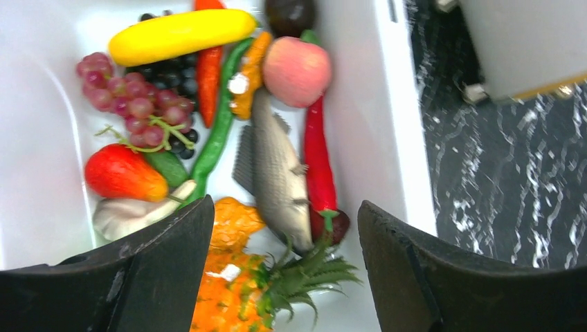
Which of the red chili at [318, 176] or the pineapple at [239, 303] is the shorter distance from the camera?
the pineapple
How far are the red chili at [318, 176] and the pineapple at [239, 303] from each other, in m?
~0.150 metres
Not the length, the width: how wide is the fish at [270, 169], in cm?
~7.2 centimetres
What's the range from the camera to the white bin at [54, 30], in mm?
~269 millimetres
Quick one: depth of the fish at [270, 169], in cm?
~32.8 centimetres
